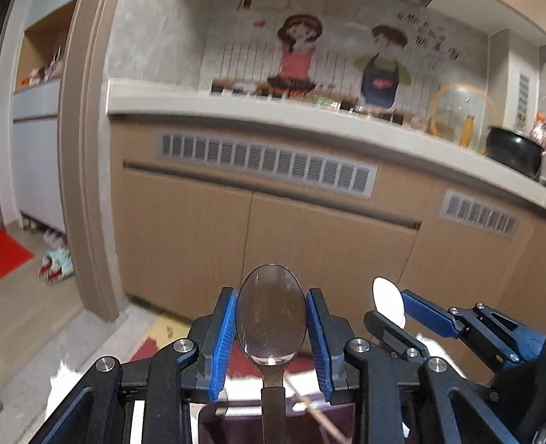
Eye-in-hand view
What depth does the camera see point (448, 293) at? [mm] 651
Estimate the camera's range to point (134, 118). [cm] 67.9
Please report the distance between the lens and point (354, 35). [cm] 93.1
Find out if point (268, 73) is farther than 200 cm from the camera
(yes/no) No
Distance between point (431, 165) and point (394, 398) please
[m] 0.640
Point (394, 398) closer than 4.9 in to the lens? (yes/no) Yes
